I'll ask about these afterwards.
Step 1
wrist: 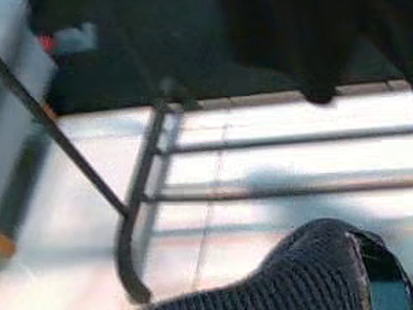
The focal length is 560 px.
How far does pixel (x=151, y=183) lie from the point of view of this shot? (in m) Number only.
1.268
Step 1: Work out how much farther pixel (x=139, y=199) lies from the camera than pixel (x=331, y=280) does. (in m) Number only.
0.973
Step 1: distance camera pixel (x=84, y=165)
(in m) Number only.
0.895
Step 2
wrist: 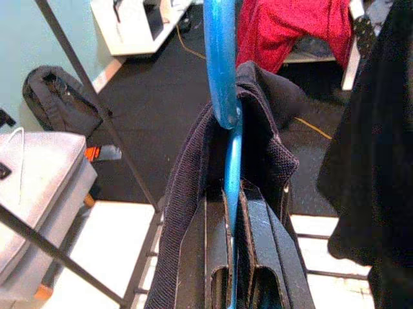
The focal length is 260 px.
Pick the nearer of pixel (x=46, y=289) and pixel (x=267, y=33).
pixel (x=46, y=289)
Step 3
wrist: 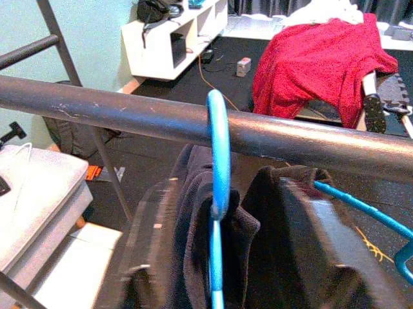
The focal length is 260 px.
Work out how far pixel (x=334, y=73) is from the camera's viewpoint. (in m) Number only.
1.133
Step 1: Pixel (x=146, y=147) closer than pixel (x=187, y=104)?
yes
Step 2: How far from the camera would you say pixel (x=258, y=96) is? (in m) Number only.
0.099
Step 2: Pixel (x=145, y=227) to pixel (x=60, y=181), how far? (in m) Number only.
0.373
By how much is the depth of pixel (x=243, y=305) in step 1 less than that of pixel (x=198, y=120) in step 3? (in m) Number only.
0.036
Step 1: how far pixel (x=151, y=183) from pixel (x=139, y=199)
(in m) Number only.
0.225
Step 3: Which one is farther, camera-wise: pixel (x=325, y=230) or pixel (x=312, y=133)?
pixel (x=312, y=133)
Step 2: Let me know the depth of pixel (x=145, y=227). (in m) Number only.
1.043
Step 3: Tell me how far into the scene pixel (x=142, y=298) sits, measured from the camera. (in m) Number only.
0.061
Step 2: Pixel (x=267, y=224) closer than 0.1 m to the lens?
yes
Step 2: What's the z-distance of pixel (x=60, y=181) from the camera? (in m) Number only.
0.827
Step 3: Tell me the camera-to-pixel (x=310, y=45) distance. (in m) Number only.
1.282
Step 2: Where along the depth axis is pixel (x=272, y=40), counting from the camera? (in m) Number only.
1.122
